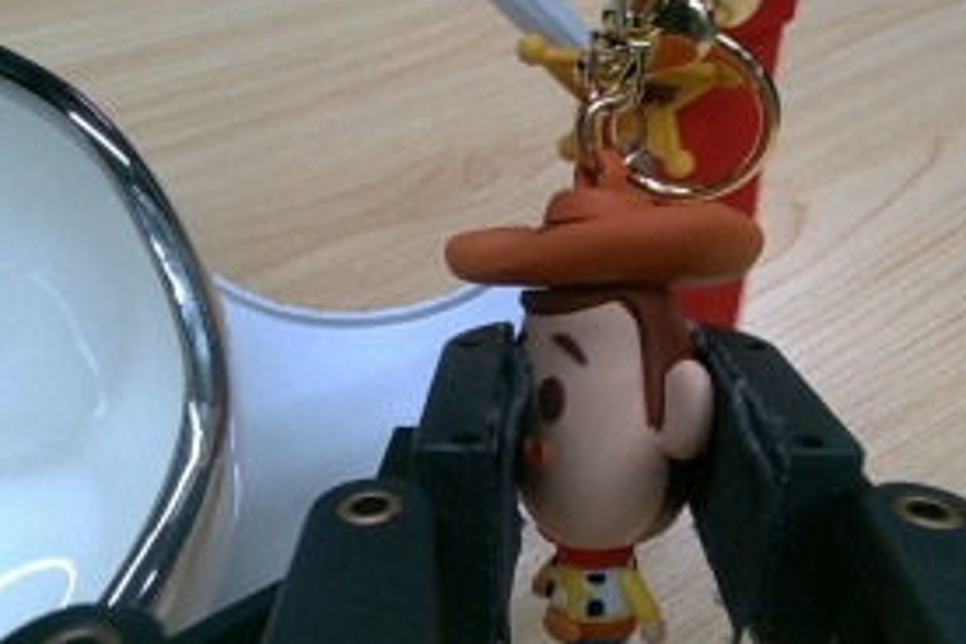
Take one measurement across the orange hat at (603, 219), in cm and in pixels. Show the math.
Physical size ≈ 1.6 cm
Edge pixels: (603, 152), (603, 281)
Size in pixels = 281 - 152 = 129 px
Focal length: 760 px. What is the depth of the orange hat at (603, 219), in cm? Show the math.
Distance = focal length · physical size / size in pixels = 760 · 1.6 / 129 = 9.4 cm
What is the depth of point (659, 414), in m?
0.092
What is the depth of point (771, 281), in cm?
21.3
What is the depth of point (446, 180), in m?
0.229
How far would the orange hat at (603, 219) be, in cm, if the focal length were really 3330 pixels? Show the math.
Distance = focal length · physical size / size in pixels = 3330 · 1.6 / 129 = 41.3 cm
